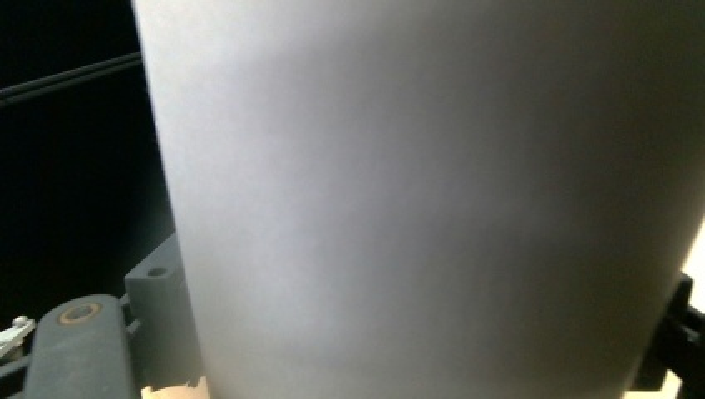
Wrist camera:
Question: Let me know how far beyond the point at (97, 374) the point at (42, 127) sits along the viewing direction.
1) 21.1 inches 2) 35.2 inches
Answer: 2)

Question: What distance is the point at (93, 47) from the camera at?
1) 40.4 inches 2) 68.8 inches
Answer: 1)

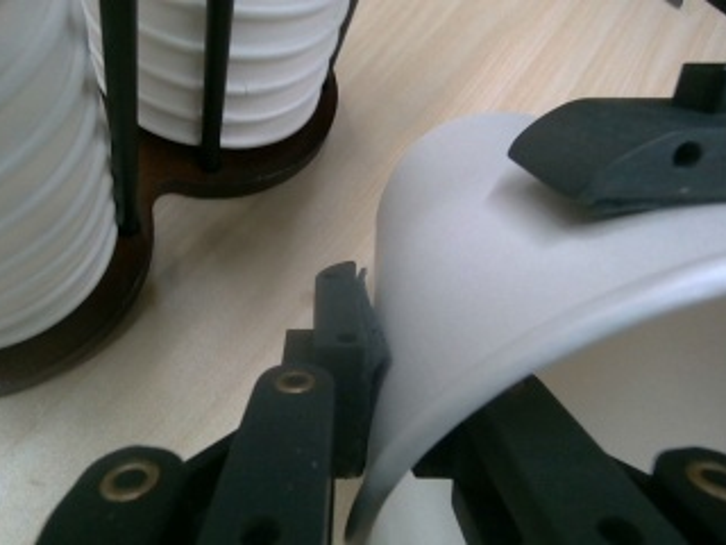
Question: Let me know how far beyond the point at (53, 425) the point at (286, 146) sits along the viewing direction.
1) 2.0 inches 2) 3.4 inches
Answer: 1)

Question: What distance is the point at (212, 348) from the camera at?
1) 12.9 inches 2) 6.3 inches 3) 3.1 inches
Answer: 2)

